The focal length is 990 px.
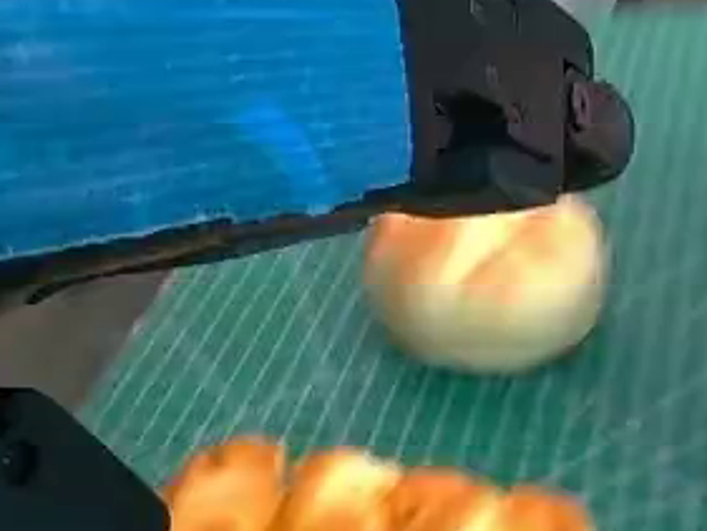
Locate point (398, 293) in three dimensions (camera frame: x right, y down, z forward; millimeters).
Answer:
(15, 9, 314)

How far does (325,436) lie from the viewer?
0.305m

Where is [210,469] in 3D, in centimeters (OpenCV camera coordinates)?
(-3.6, 5.2, 24.8)

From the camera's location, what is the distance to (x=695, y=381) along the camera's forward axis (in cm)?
29.1

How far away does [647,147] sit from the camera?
1.296ft

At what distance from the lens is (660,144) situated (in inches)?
15.55

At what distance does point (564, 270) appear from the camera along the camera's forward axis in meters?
0.300

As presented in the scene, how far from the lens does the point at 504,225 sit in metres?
0.304

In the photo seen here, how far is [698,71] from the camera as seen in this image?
0.434m

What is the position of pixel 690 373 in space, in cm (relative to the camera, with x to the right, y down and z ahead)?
(10.3, 3.3, 29.4)

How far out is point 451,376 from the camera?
31.5cm

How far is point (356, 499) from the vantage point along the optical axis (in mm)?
233
